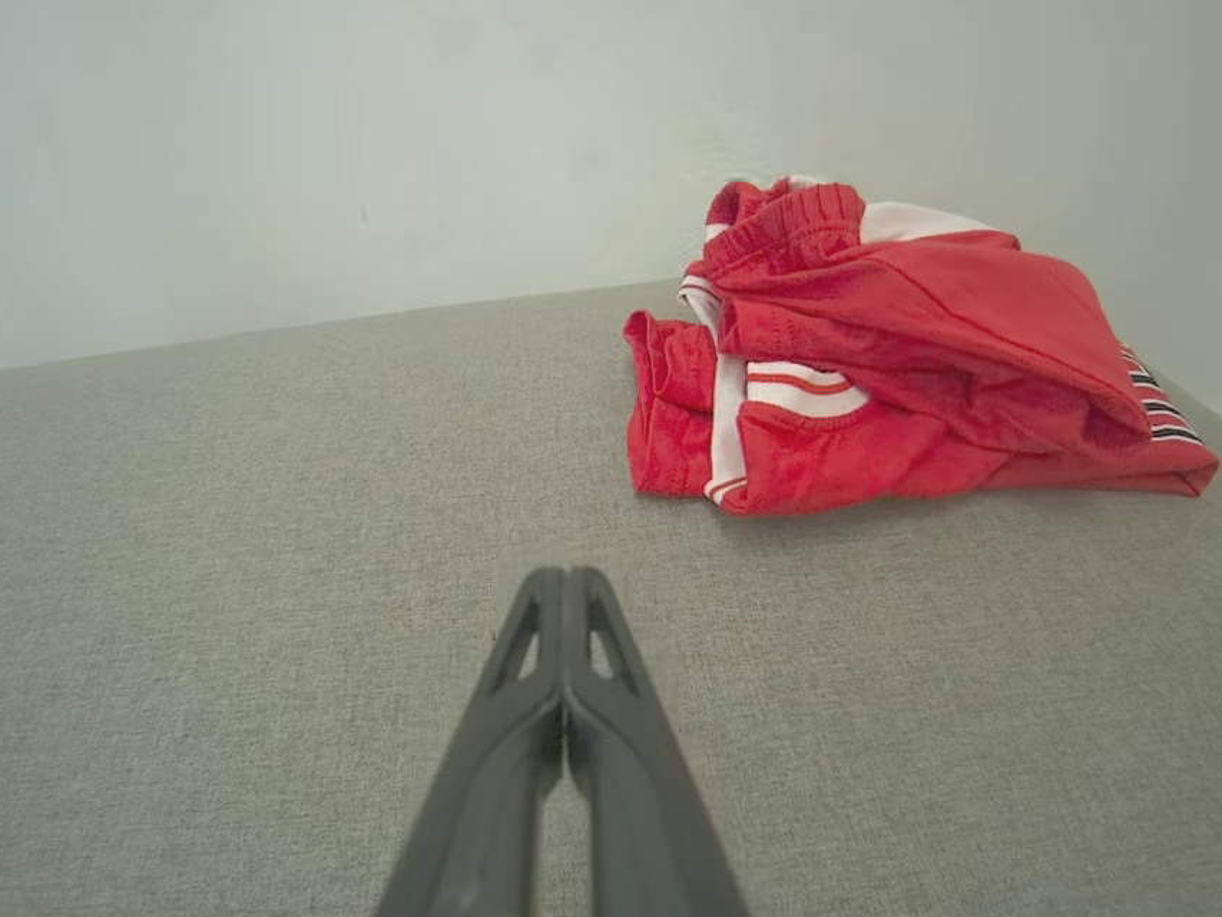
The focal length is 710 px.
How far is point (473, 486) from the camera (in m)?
0.283
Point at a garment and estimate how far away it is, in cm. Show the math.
Location: (896, 366)
Endpoints: (633, 352), (1111, 331)
Apparent size = √((1111 − 633)² + (352 − 331)²) = 478 px
True size ≈ 18.0 cm
Depth = focal length × true size ÷ apparent size = 710 × 18.0 ÷ 478 = 26.7 cm
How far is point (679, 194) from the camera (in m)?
0.583
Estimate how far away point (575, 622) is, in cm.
9.0
